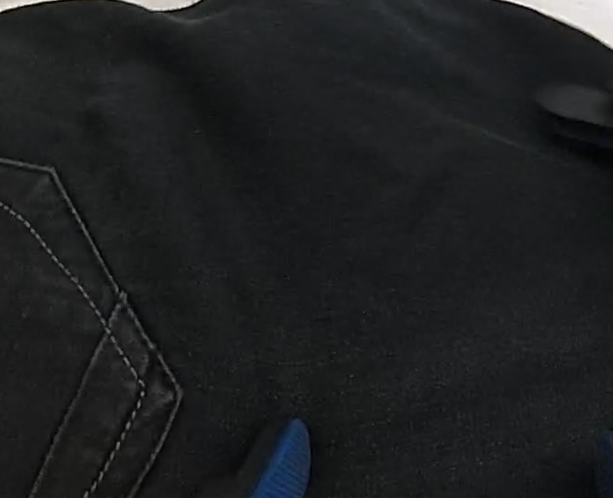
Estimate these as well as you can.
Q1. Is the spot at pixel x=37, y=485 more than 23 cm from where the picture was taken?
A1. no

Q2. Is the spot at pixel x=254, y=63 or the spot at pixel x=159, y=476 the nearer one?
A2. spot at pixel x=159, y=476

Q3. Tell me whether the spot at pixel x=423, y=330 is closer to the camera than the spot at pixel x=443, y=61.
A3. yes

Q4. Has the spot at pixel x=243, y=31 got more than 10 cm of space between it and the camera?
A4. yes

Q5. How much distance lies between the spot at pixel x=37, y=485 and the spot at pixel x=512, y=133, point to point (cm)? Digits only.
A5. 16.4

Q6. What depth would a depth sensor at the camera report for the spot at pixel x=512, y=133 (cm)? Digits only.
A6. 16.8

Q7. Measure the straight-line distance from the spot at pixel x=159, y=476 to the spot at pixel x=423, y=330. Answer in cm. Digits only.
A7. 7.0

